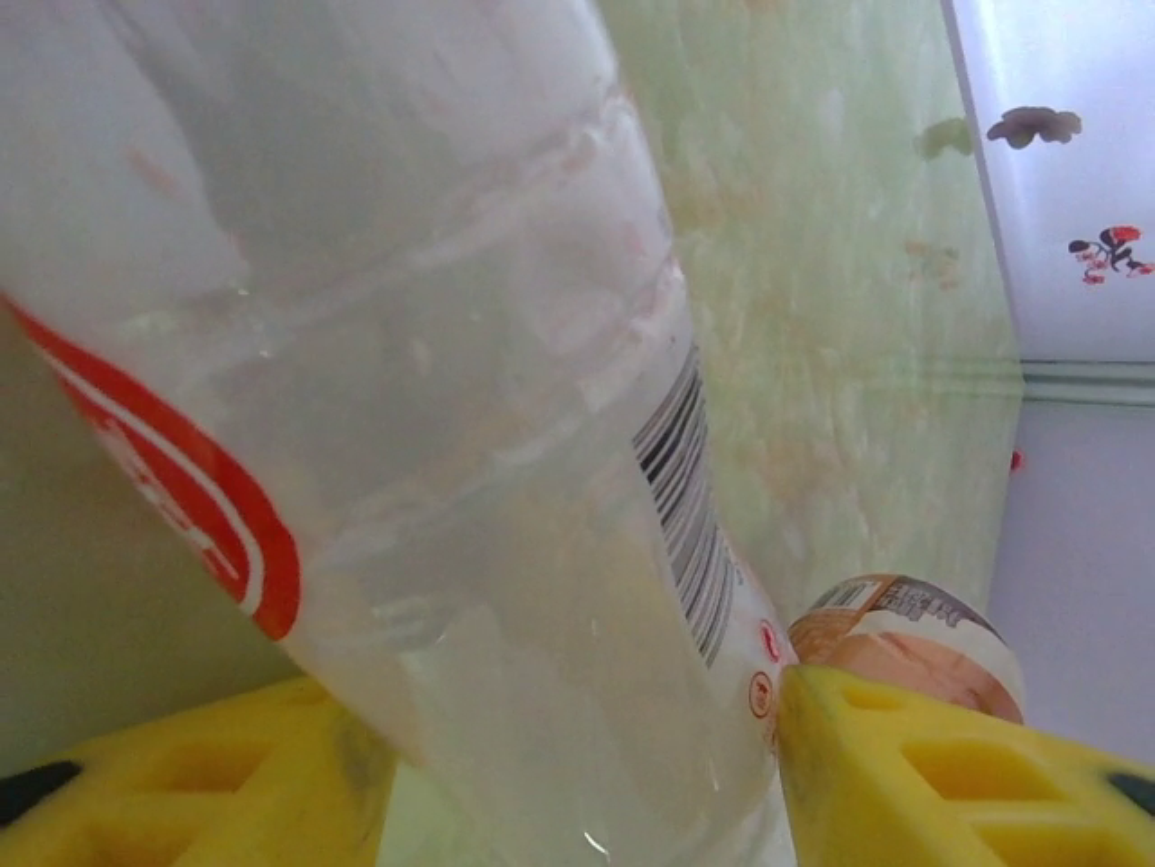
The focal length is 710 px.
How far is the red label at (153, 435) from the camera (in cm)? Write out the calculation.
Actual span ≈ 2.8 cm
Edge pixels: (75, 345), (298, 602)
Span in the image = √((298 - 75)² + (602 - 345)²) = 340 px
Depth = focal length × actual span / span in the image = 710 × 2.8 / 340 = 5.8 cm
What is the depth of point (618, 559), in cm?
7.4
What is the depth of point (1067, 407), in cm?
60.8
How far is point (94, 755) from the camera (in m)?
0.066
